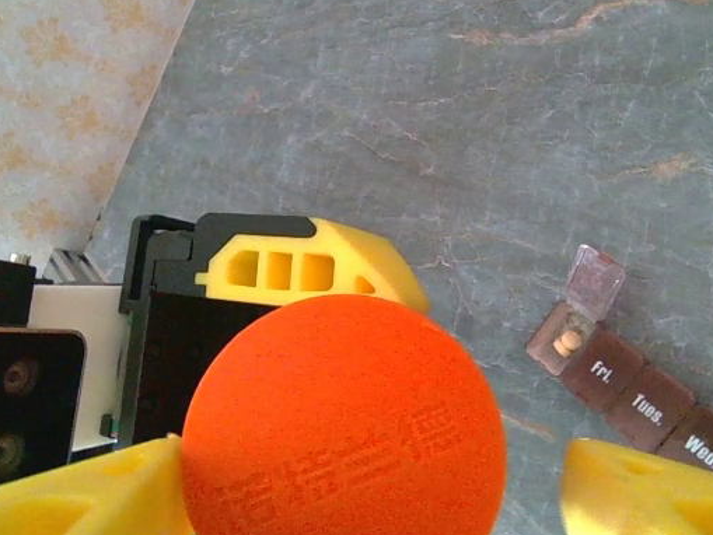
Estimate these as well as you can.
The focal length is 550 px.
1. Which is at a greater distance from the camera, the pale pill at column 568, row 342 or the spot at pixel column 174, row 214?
The spot at pixel column 174, row 214, by depth.
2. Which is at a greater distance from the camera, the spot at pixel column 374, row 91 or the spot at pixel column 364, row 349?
The spot at pixel column 374, row 91, by depth.
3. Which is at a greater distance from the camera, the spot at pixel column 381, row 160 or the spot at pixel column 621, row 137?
The spot at pixel column 381, row 160, by depth.
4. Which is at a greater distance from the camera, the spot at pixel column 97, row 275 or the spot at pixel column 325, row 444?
The spot at pixel column 97, row 275, by depth.
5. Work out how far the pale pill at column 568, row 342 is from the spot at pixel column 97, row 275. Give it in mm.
It's about 586 mm.
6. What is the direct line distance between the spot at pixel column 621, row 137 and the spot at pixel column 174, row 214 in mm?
About 442 mm, straight-line.
